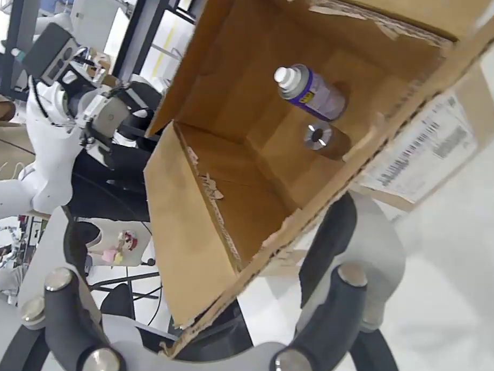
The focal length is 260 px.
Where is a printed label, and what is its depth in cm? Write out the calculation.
Location: (432, 144)
Opposite edges: (385, 192), (465, 114)
Size in pixels = sqrt((465 - 385)^2 + (192 - 114)^2) = 112 px
Physical size ≈ 8.3 cm
Distance = focal length * physical size / size in pixels = 260 * 8.3 / 112 = 19.3 cm
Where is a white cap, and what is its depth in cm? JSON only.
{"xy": [284, 76], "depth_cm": 30.6}
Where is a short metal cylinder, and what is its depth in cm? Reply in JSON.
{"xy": [319, 136], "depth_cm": 32.4}
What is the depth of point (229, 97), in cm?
45.3
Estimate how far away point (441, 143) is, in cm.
20.1
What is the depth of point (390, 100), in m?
0.30
